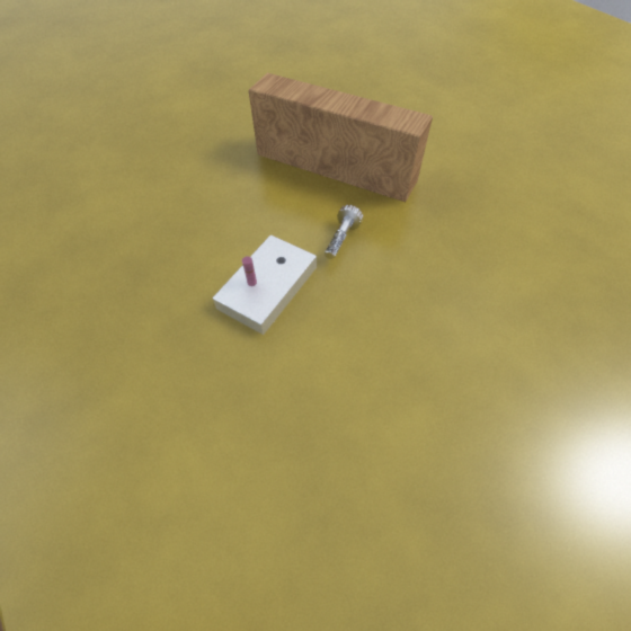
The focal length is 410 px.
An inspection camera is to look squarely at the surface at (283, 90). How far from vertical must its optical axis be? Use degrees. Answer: 0 deg
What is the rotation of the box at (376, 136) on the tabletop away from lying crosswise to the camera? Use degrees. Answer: 27 deg
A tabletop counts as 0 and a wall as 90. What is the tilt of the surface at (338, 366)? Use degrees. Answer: 0 deg
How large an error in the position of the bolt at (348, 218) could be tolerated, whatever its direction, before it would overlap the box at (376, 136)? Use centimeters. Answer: 4.1 cm
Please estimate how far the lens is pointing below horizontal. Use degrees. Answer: 57 deg
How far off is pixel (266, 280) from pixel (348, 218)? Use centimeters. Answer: 8.1 cm
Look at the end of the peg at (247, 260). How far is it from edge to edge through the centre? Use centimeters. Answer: 0.7 cm
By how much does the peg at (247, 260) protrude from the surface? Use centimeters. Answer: 2.2 cm
